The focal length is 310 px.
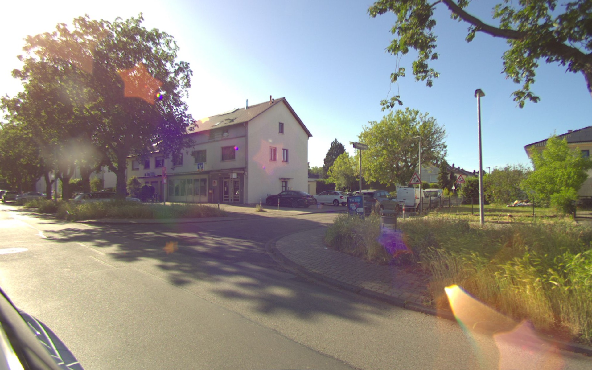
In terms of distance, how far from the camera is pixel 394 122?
139 feet

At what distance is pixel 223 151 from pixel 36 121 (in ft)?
50.9

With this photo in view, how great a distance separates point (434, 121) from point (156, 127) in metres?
36.3

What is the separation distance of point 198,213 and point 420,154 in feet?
105

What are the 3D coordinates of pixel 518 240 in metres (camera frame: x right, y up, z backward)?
(3.73, -0.91, -5.06)

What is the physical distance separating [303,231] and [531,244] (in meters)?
7.74

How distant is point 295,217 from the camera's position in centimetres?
1733

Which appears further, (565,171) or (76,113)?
(565,171)

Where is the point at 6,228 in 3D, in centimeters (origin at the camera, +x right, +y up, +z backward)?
(-1165, -177, -1260)

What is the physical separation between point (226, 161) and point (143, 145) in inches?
312

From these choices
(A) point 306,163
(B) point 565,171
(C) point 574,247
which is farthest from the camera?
(A) point 306,163

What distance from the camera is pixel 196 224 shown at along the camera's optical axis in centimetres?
1440

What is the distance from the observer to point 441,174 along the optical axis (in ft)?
212

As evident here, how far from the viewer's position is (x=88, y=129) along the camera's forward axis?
21.2 m

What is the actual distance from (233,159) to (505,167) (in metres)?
24.0

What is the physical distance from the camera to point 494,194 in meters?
25.9

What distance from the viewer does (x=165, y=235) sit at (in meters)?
10.4

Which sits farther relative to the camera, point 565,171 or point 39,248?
point 565,171

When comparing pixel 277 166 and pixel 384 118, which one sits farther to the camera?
pixel 384 118

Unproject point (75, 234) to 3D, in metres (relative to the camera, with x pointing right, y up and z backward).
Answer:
(-7.56, -1.71, -10.76)

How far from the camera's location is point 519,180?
2539cm

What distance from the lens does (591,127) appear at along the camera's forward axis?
31145 millimetres

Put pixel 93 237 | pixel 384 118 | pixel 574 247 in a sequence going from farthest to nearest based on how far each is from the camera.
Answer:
pixel 384 118 > pixel 93 237 > pixel 574 247
